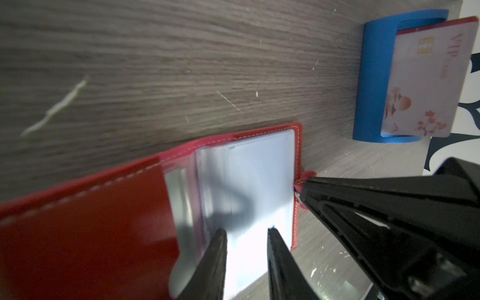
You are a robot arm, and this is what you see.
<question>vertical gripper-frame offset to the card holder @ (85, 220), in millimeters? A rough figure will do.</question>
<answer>38 mm up</answer>
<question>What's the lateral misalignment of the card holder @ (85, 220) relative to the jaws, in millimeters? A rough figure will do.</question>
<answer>57 mm left</answer>
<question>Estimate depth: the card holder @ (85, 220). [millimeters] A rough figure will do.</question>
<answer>61 mm</answer>
